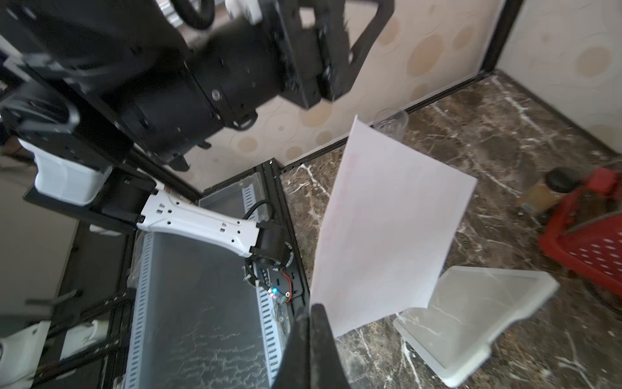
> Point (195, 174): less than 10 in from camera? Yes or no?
no
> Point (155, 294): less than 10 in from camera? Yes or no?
no
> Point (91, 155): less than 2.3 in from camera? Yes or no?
no
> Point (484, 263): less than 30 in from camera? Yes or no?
yes
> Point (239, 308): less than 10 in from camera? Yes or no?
no
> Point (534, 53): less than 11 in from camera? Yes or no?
no
